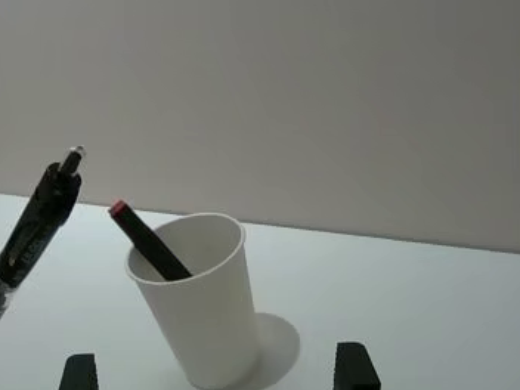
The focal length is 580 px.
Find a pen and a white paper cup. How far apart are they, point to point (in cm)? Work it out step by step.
Pen: pixel (52, 201), depth ~ 17.9 cm
White paper cup: pixel (203, 312), depth ~ 39.3 cm
Offset in the image plane ~ 9.0 cm
Depth offset = 39.3 - 17.9 = 21.4 cm
Total distance = sqrt(offset in the image plane**2 + depth offset**2) = sqrt(9.0**2 + 21.4**2) = 23.2 cm
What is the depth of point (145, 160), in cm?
69.3
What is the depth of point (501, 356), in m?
0.405
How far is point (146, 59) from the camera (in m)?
0.609
